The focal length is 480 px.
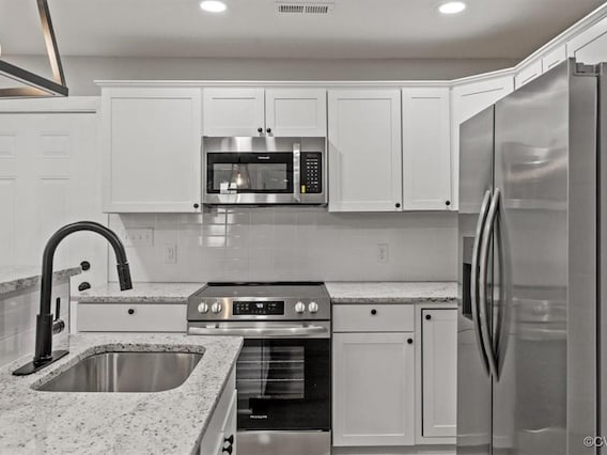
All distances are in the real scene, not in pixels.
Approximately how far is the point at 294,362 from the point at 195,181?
4.26ft

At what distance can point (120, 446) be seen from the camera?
0.83 m

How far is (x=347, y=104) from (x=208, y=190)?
1.05 meters

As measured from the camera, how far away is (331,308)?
9.06 feet

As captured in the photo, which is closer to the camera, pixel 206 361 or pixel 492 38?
pixel 206 361

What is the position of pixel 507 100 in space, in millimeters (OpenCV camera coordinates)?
(649, -403, 1525)

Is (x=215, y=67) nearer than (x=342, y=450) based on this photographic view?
No

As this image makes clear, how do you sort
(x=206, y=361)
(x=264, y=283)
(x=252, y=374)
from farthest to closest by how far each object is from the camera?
(x=264, y=283) → (x=252, y=374) → (x=206, y=361)

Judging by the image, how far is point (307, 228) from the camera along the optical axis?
11.3ft

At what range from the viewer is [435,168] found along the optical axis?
3.12 m

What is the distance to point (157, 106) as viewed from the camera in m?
3.08

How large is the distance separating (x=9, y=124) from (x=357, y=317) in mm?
2750

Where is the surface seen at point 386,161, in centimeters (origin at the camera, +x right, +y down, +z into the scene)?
(54, -43, 312)

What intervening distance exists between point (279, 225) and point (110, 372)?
79.7 inches

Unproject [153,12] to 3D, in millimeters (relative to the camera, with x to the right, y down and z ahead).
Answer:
(-847, -1215, 2725)

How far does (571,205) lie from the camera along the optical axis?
1.16 metres

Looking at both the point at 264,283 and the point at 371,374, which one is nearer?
the point at 371,374

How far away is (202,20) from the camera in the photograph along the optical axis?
2831 mm

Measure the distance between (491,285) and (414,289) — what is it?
4.71 feet

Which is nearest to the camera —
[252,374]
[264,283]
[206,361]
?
[206,361]

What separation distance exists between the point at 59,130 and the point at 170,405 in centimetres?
298

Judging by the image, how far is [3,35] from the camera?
3.11 m

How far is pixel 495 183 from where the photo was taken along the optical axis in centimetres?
158
